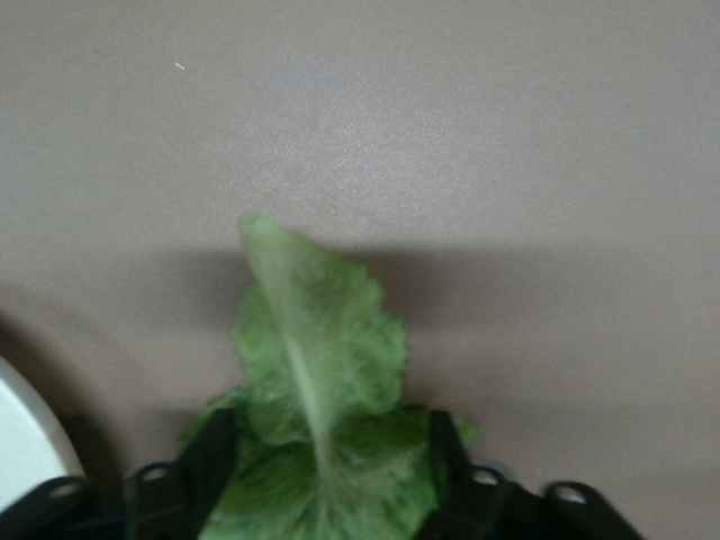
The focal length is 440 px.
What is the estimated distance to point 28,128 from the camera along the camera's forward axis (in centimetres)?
15.5

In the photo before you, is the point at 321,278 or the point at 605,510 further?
the point at 321,278

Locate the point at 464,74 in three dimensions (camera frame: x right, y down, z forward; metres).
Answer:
(0.035, -0.069, 0.151)

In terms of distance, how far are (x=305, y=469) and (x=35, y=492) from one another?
75 millimetres

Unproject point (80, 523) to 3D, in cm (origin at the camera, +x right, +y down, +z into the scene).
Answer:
(-6.5, 5.8, 10.0)

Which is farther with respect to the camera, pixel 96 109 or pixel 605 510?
pixel 96 109

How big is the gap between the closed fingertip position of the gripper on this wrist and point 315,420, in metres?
0.024

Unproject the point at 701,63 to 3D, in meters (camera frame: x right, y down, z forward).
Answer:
(0.117, -0.072, 0.149)

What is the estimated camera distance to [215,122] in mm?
154

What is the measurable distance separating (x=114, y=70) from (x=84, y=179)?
0.040 m

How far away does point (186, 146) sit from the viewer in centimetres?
15.5

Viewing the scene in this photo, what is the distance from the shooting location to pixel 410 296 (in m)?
0.160

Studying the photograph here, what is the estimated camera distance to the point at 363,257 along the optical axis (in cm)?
15.9

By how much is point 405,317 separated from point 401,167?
5.5 cm

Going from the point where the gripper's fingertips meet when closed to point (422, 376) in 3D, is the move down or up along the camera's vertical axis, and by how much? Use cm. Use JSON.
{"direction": "up", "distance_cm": 2.0}

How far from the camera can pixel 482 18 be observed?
5.84 inches

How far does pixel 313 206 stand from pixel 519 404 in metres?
0.107

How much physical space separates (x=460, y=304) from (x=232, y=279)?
0.277 feet

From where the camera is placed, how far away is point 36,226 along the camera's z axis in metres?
0.159

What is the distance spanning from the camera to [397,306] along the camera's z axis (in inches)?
6.32

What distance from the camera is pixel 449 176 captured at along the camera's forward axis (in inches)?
6.09

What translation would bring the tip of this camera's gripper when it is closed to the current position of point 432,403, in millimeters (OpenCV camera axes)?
(37, -10, 1)

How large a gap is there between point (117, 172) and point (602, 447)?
0.684 ft

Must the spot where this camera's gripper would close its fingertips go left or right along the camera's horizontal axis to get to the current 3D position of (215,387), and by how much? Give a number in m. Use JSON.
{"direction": "left", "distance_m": 0.045}
